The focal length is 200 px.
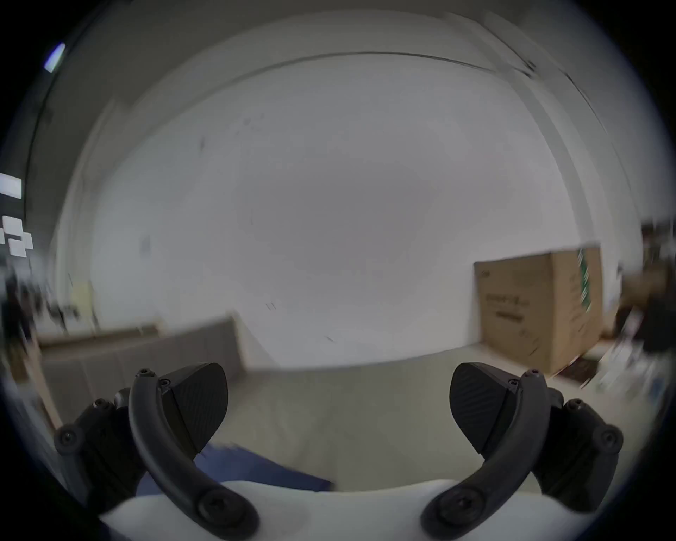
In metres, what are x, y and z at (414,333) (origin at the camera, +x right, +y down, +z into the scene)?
(0.439, 0.359, 1.066)

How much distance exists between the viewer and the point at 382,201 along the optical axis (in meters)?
1.123

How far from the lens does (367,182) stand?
3.728ft

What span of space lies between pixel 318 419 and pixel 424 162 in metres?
1.484

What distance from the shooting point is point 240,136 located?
1249 mm

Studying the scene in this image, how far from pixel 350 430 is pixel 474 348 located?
0.853 metres

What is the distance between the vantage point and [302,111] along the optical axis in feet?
3.963

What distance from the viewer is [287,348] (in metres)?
1.138

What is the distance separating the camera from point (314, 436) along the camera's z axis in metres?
0.495

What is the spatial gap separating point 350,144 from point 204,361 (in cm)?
152.9

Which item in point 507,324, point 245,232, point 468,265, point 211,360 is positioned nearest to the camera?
point 507,324

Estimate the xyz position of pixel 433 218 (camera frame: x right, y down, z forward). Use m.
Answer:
(0.567, -0.314, 1.086)

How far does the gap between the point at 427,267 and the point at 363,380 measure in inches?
27.85

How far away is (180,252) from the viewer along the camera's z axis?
1.252m

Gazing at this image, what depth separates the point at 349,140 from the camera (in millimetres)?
1160

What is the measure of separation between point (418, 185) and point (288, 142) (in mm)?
938

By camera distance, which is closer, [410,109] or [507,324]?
[507,324]

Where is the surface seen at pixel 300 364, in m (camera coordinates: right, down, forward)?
(-0.227, 0.566, 1.123)

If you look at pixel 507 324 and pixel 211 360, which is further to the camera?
pixel 211 360

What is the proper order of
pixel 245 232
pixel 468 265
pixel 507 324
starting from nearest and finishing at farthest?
pixel 507 324
pixel 468 265
pixel 245 232

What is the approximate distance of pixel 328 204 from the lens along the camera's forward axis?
1155 mm

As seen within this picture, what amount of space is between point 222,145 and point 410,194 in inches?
59.51
